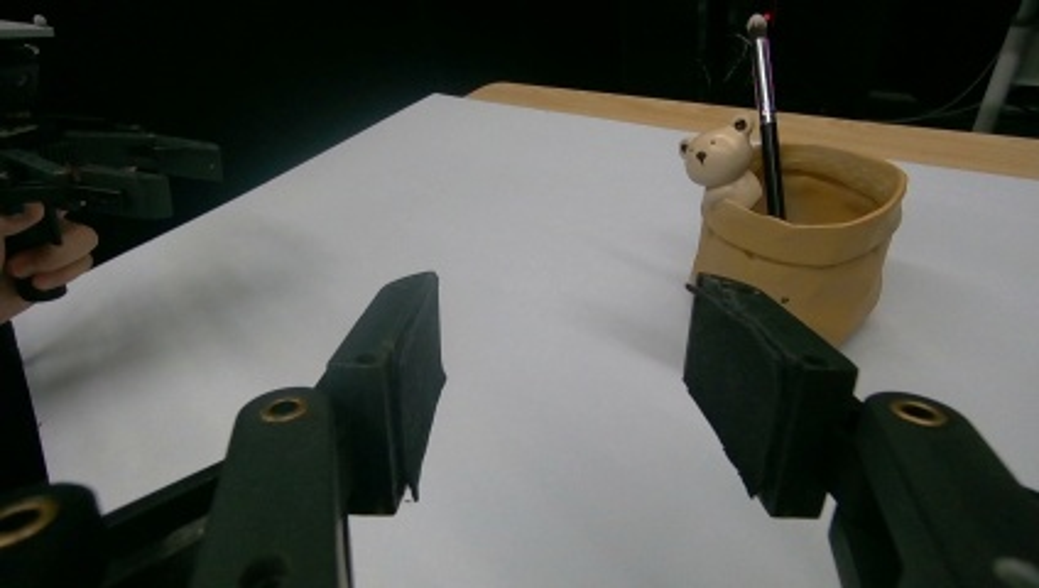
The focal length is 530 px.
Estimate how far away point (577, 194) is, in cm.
41.5
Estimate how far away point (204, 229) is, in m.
0.516
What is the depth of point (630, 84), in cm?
153.5
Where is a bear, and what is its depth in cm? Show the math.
Position in the image: (719, 150)
Endpoints: (687, 168), (750, 161)
Size in pixels = sqrt((750 - 687)^2 + (168 - 161)^2) = 63 px
True size: about 2.5 cm
Depth = focal length * true size / size in pixels = 530 * 2.5 / 63 = 21.0 cm
